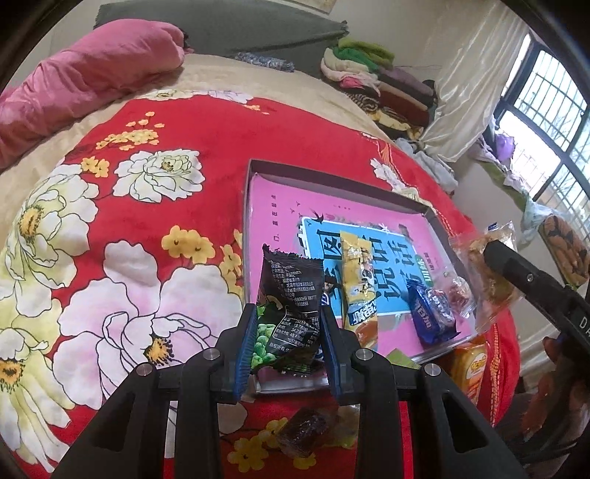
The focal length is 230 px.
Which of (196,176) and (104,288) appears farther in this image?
(196,176)

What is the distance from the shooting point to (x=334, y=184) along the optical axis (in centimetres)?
28.3

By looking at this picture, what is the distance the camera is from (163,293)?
155 mm

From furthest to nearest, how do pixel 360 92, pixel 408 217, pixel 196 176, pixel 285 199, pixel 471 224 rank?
pixel 360 92 → pixel 471 224 → pixel 408 217 → pixel 285 199 → pixel 196 176

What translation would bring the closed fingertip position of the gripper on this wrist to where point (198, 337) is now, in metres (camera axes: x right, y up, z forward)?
(-0.063, -0.024, 0.010)

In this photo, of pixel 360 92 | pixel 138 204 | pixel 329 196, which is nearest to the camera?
pixel 138 204

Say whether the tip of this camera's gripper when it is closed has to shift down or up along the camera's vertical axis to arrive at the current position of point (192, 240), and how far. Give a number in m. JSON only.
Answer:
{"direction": "up", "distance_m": 0.044}

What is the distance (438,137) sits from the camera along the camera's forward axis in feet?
4.245

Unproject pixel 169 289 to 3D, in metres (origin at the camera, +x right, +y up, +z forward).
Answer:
(-0.093, -0.029, 0.156)

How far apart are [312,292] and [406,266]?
203mm

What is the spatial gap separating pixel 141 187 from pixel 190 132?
0.155 m

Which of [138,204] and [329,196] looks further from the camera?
[329,196]

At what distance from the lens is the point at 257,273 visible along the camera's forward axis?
7.24 inches

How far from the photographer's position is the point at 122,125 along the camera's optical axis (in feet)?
0.809

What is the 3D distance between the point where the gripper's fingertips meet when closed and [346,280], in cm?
7.2

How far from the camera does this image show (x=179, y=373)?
0.068m

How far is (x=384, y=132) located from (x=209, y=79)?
1.329 m

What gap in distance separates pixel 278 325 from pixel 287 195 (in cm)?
18.5

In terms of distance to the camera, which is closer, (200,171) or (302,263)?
(302,263)

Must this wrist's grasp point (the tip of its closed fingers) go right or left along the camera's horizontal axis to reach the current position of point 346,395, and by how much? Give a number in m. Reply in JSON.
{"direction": "right", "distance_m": 0.019}

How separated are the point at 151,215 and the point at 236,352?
0.144m

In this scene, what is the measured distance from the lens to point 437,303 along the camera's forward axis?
0.201 meters

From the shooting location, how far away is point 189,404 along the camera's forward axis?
0.051 metres

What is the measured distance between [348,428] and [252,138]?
1.262 ft

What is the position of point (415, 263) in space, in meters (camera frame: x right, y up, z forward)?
(0.166, -0.015, 0.270)

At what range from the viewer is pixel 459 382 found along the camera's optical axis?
152 millimetres

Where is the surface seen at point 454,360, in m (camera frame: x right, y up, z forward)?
(0.164, -0.108, 0.164)
